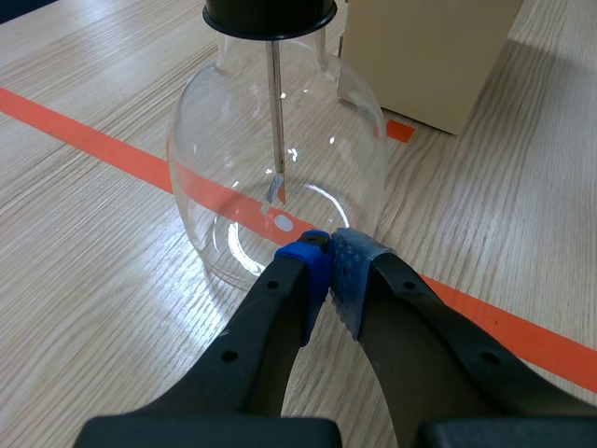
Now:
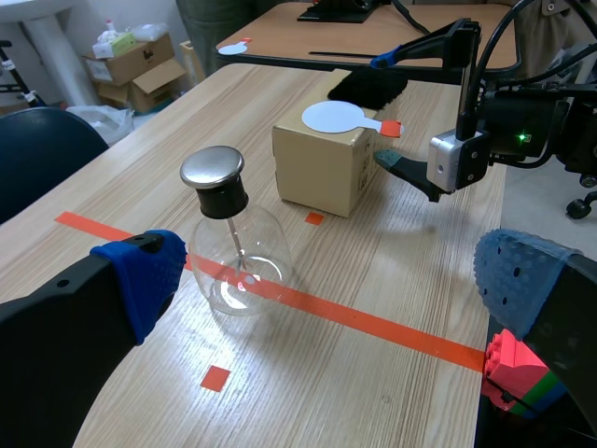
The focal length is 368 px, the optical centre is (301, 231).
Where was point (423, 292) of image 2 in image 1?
out of view
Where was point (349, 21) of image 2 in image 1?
out of view
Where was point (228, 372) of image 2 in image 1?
hidden
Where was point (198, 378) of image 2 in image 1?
hidden
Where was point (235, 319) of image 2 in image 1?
hidden
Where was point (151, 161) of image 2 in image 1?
[129, 20]
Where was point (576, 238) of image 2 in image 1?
out of view
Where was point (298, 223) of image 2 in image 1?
[371, 135]
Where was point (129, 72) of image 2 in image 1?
out of view
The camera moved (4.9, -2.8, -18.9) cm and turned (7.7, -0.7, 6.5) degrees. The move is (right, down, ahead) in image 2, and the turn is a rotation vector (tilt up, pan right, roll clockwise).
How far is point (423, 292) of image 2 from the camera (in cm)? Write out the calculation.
In image 1: out of view, so can't triangulate
Estimated depth: about 36.8 cm
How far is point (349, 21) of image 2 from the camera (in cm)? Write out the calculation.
In image 1: out of view, so can't triangulate
Estimated depth: about 98.2 cm
